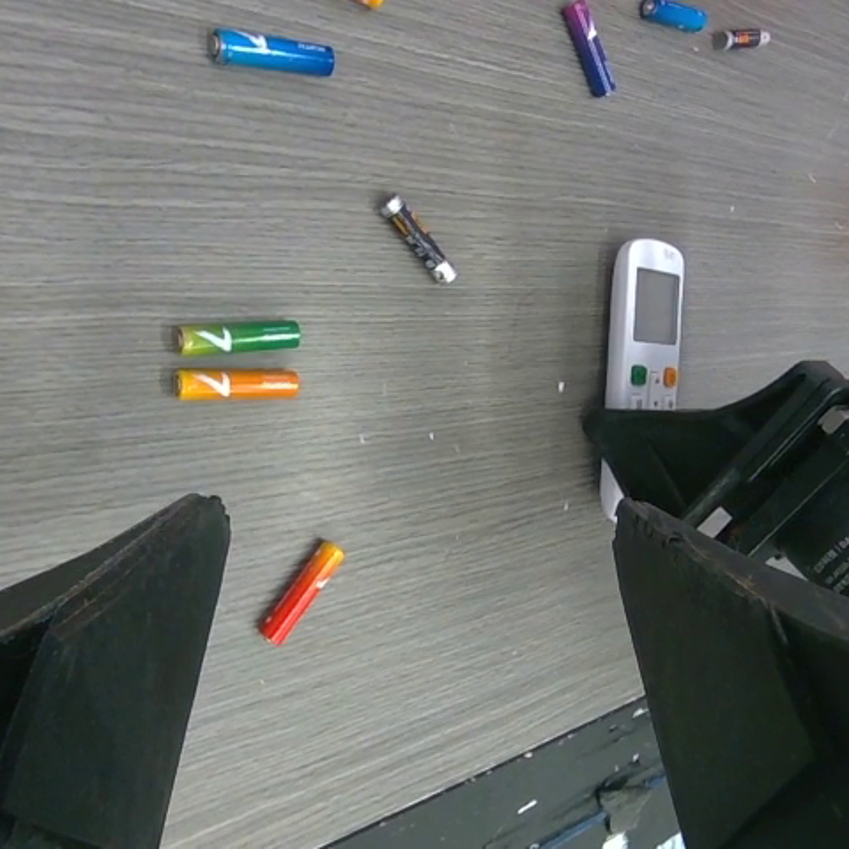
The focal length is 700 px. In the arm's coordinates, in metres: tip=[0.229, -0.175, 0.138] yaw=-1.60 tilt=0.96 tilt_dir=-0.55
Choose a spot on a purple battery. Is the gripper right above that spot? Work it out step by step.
Purple battery: at (581, 25)
Spot straight below the gripper: (222, 454)
Gap right in the image ≈ 0.165 m
Gap up in the image ≈ 0.187 m
Image right, in the arm's axes = (cos(yaw), sin(yaw)) = (cos(-1.60), sin(-1.60)) = (-0.029, -1.000)
Image up, in the arm's axes = (-sin(yaw), cos(yaw)) = (1.000, -0.029)
Move = gap right × image right + gap up × image up = 0.165 × (-0.029, -1.000) + 0.187 × (1.000, -0.029) = (0.182, -0.170) m
Target = tip + move = (0.229, -0.175) + (0.182, -0.170) = (0.411, -0.345) m
Distance to move = √(0.182² + (-0.170)²) = 0.249 m
Lined up (within 0.02 m)? 0.249 ≥ 0.02, so no
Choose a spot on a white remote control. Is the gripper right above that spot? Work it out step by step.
White remote control: at (642, 349)
Spot straight below the gripper: (222, 454)
Gap right in the image ≈ 0.206 m
Gap up in the image ≈ 0.040 m
Image right, in the arm's axes = (cos(yaw), sin(yaw)) = (cos(-1.60), sin(-1.60)) = (-0.029, -1.000)
Image up, in the arm's axes = (-sin(yaw), cos(yaw)) = (1.000, -0.029)
Move = gap right × image right + gap up × image up = 0.206 × (-0.029, -1.000) + 0.040 × (1.000, -0.029) = (0.034, -0.207) m
Target = tip + move = (0.229, -0.175) + (0.034, -0.207) = (0.263, -0.382) m
Distance to move = √(0.034² + (-0.207)²) = 0.210 m
Lined up (within 0.02 m)? 0.210 ≥ 0.02, so no
